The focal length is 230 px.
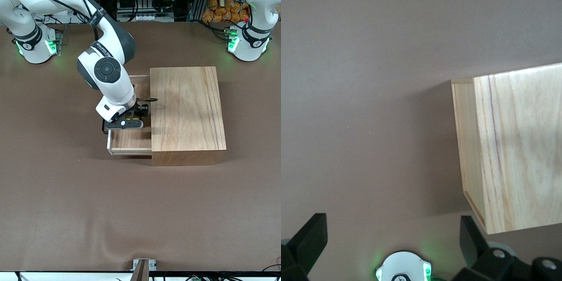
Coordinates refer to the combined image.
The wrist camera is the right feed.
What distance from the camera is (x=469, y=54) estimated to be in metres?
0.625

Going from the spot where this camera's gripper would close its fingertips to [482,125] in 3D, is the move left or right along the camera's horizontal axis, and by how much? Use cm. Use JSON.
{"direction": "right", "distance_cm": 14.0}

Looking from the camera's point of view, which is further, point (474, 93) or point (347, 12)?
point (347, 12)

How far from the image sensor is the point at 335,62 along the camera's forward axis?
60.3cm

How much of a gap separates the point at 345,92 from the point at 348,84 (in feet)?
0.084

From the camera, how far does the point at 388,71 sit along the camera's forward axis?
2.032 feet

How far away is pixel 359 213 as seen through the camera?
28.06 inches

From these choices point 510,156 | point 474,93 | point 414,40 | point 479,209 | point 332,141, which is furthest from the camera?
point 332,141

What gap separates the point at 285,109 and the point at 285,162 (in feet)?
0.530

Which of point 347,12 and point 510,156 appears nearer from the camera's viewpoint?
point 510,156

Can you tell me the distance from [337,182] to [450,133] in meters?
0.374

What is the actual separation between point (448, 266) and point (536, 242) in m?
0.310

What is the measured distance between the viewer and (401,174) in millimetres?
692

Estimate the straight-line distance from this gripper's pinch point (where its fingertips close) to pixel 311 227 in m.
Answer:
0.059

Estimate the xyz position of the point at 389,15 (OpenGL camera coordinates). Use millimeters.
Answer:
(-83, 326, -587)

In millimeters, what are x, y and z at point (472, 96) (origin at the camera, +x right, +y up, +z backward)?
(101, 87, -459)

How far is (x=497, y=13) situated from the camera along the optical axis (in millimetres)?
607

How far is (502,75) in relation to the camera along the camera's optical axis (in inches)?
17.09

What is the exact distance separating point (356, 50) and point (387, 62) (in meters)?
0.089

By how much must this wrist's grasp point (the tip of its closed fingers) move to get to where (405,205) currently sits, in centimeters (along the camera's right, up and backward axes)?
(-3.0, -14.4, -55.5)

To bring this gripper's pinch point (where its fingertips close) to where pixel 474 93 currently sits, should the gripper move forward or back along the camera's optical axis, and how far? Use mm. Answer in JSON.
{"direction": "forward", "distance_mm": 283}

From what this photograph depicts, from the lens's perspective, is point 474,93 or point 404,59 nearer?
point 474,93

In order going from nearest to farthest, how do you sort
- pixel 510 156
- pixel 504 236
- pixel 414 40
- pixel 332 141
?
pixel 510 156
pixel 414 40
pixel 332 141
pixel 504 236

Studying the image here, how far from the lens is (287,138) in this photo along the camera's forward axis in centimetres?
64.1

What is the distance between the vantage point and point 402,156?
679 mm

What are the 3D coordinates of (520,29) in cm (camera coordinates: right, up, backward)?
(26.4, 29.6, -62.1)

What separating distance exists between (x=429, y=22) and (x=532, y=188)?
0.478 m
